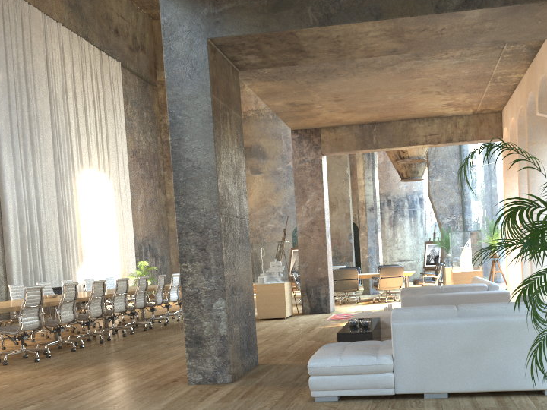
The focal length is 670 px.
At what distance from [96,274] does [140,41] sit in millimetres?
10785

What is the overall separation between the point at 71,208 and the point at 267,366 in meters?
15.0

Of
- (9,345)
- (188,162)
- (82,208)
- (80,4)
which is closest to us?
(188,162)

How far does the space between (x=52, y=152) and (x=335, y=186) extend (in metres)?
8.37

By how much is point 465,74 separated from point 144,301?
7.10 metres

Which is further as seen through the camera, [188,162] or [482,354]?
[188,162]

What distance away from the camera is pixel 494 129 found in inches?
528

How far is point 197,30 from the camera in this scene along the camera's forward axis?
21.8ft

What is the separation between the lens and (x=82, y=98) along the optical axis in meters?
22.5

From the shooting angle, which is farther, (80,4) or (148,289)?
(80,4)

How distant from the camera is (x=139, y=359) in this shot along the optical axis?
28.0ft

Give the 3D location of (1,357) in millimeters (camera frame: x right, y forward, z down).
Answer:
(-3933, 9705, 2214)

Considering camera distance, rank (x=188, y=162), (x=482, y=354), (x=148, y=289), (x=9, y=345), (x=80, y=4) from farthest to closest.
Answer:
(x=80, y=4)
(x=148, y=289)
(x=9, y=345)
(x=188, y=162)
(x=482, y=354)

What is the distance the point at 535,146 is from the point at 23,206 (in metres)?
13.3

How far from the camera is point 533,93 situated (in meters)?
10.2

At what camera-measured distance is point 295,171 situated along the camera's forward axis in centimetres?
1421

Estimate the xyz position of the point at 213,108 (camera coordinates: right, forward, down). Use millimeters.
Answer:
(-561, 6572, -894)

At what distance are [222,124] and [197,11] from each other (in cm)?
105

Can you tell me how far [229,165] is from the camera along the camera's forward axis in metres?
6.94

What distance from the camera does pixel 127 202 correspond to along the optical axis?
2496 cm

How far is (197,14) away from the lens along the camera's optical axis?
6.65 metres

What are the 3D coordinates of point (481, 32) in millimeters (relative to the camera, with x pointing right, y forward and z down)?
(2031, 6724, -1668)

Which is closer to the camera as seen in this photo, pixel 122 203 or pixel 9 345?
pixel 9 345
